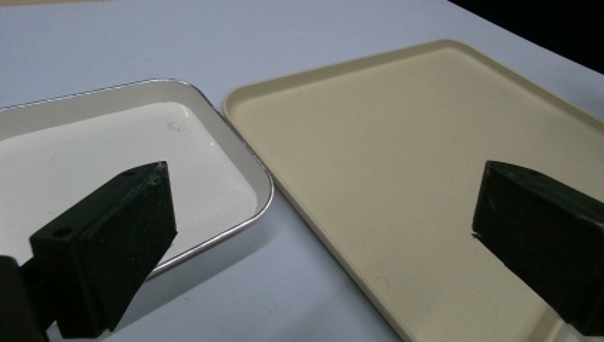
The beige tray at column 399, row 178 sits 9.5 in from the camera.
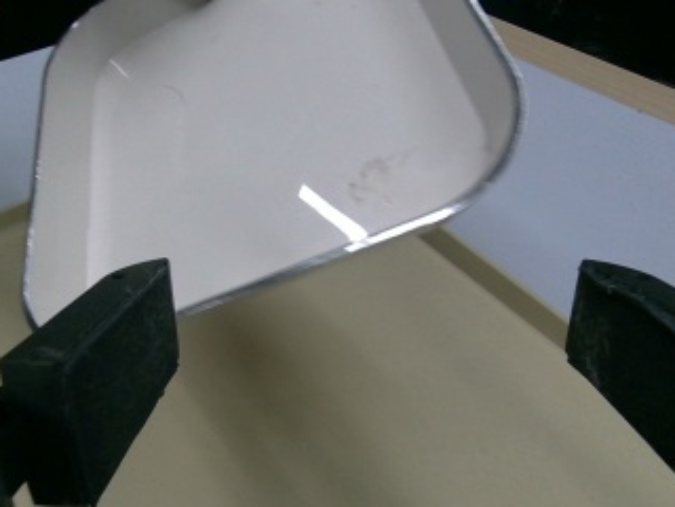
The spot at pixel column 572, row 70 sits 16.1 in from the camera.
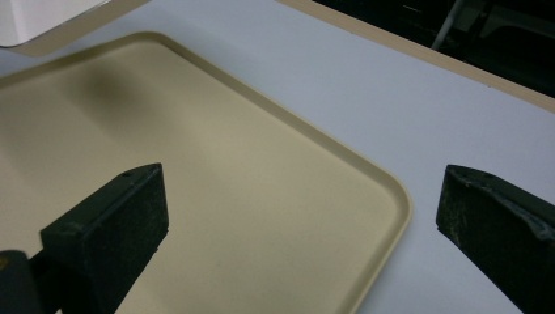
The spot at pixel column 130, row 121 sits 10.7 in from the camera.
